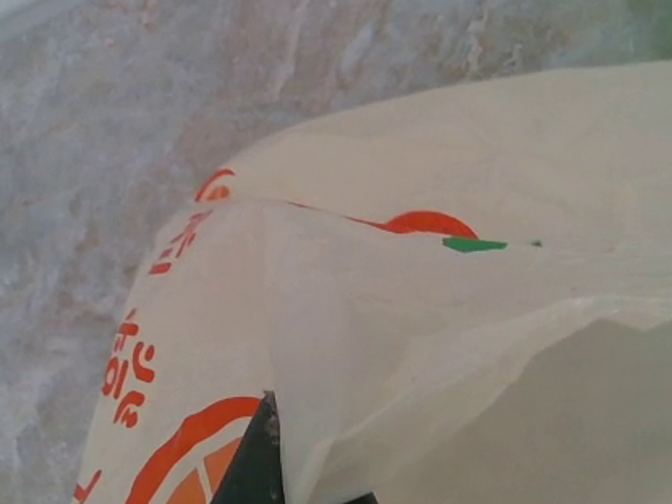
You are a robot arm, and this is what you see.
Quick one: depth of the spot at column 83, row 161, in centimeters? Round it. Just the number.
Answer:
41
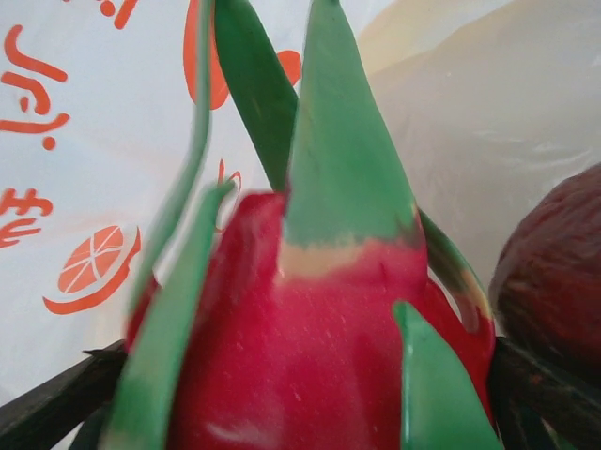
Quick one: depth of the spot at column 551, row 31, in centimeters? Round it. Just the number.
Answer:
23
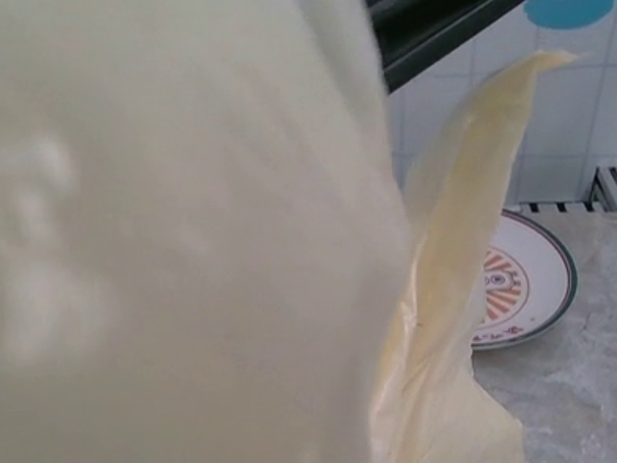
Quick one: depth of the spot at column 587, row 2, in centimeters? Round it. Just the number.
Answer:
60
